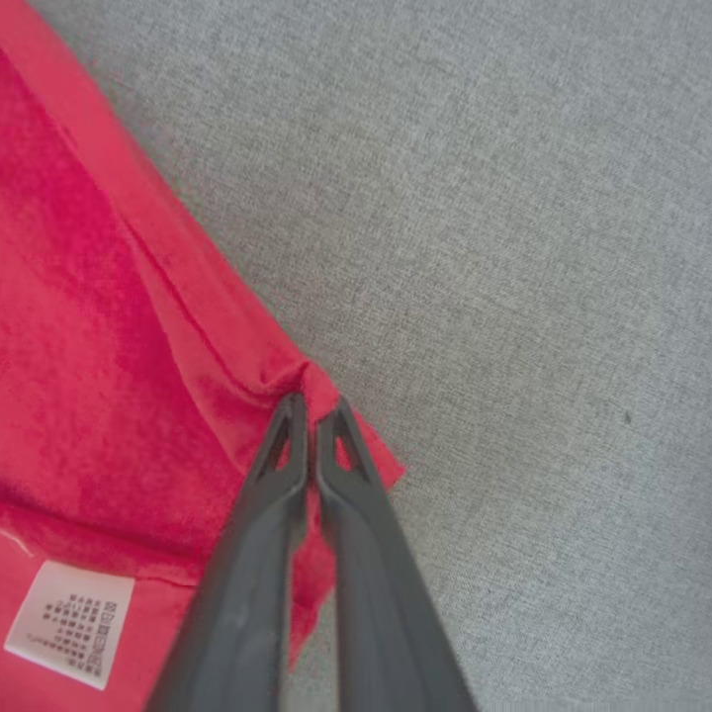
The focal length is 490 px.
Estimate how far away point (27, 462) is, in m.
0.14
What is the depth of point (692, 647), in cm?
17.1
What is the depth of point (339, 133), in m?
0.14
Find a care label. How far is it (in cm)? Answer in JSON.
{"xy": [68, 621], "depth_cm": 11.8}
